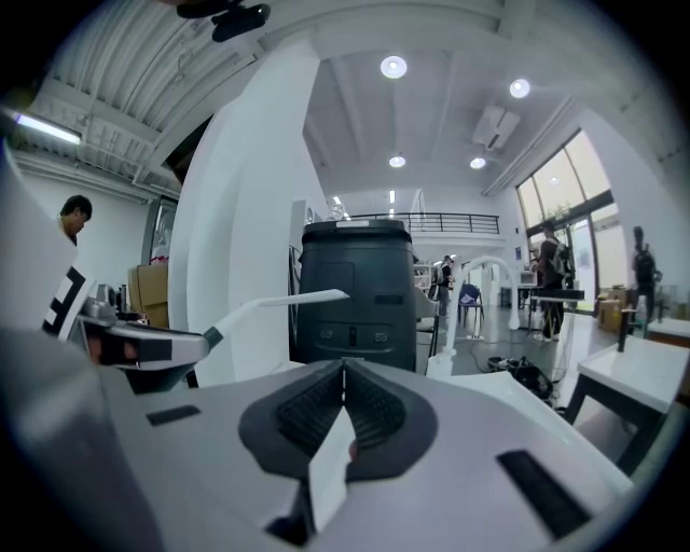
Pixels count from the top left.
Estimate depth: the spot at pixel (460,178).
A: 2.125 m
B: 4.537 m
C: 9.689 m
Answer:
B
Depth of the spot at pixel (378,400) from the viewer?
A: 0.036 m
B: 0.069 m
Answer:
B
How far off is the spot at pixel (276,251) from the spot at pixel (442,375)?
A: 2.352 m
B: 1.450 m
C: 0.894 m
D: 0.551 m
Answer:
D
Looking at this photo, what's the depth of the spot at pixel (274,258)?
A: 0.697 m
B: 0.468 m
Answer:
B
